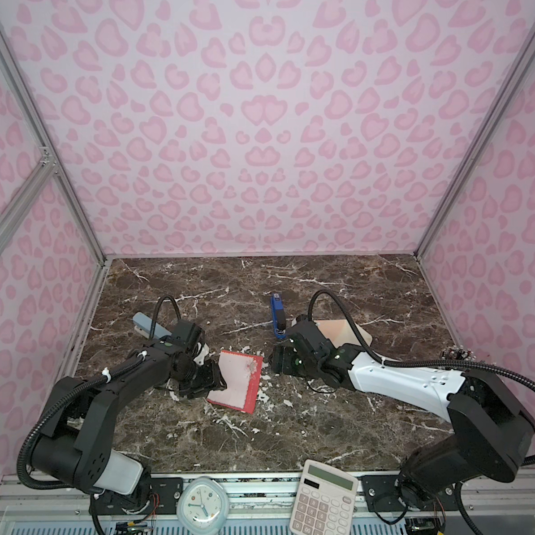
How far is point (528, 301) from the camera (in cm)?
81.5
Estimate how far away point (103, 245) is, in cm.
124.2
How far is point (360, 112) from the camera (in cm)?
89.1
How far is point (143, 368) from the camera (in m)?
0.57
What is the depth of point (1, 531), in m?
0.71
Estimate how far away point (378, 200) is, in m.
1.10
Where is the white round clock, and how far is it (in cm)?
(203, 504), 71.3 cm
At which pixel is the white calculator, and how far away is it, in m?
(324, 502), 0.721 m
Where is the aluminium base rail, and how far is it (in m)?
(259, 497), 0.755 m
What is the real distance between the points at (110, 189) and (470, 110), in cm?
104.9
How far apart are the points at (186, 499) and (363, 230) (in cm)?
97.8
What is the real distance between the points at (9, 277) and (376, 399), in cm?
98.2
